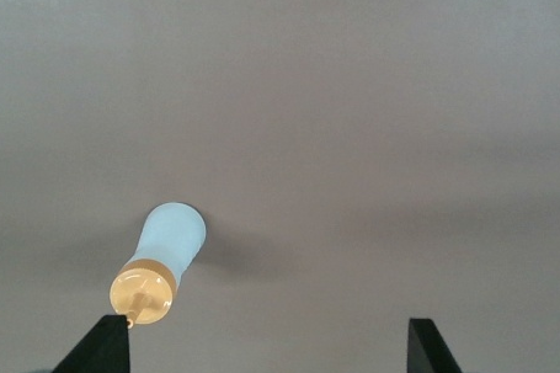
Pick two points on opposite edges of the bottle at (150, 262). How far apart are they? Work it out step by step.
True span ≈ 4.7 cm
Edge pixels: (134, 254), (180, 278)
Apparent span = √((180 - 134)² + (278 - 254)²) = 52 px
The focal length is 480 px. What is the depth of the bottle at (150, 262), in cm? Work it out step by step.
Depth = focal length · true span / apparent span = 480 · 4.7 / 52 = 43.4 cm
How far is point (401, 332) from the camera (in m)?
0.600
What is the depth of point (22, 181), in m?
0.539
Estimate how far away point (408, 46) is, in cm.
52.3
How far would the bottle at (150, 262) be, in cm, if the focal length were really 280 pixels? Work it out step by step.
Depth = focal length · true span / apparent span = 280 · 4.7 / 52 = 25.3 cm
